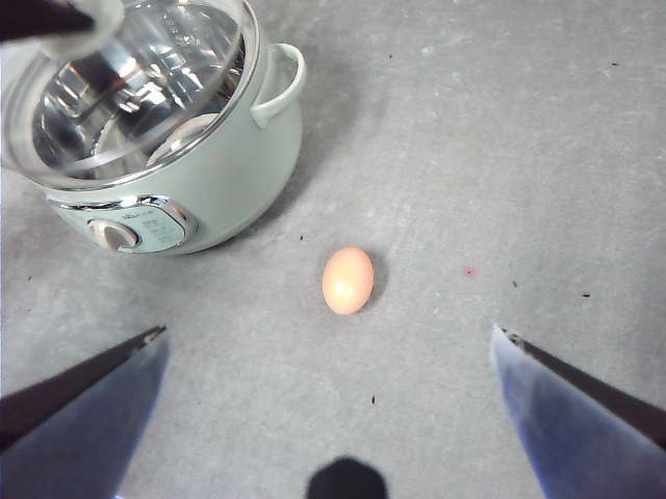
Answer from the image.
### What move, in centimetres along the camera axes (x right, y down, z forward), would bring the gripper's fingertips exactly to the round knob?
(-18.4, -3.5, 25.0)

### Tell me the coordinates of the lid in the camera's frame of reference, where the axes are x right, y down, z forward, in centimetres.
(-23.6, -14.2, 46.3)

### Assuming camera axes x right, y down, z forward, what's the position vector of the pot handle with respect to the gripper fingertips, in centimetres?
(-6.0, -13.3, 23.5)

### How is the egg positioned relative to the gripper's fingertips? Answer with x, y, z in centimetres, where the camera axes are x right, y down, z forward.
(0.6, 0.0, 24.5)

